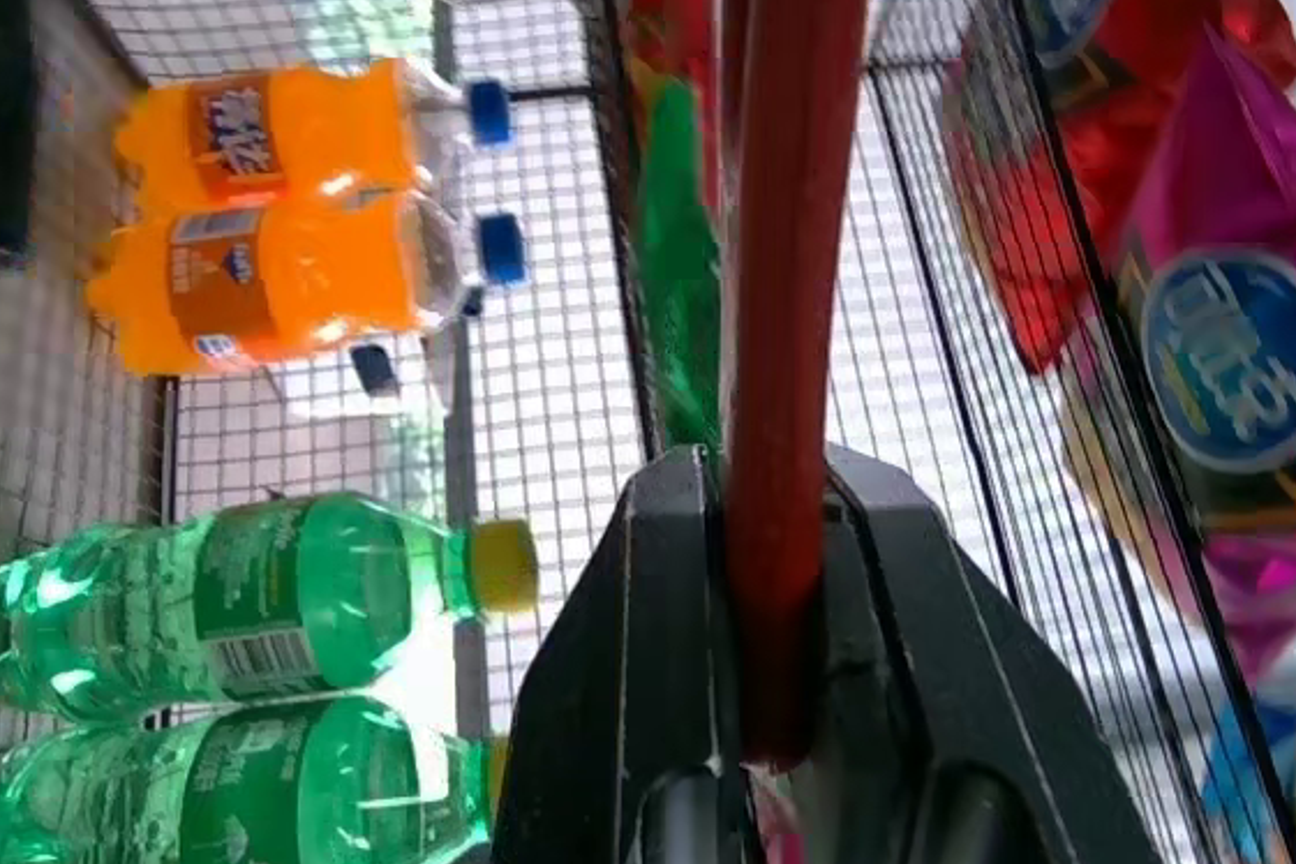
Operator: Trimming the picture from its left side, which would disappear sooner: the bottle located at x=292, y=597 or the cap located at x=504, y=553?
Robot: the bottle
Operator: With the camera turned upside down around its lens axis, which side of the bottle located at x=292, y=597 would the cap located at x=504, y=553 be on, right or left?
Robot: left
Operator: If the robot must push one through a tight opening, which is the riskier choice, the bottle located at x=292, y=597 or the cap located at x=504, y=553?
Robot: the bottle
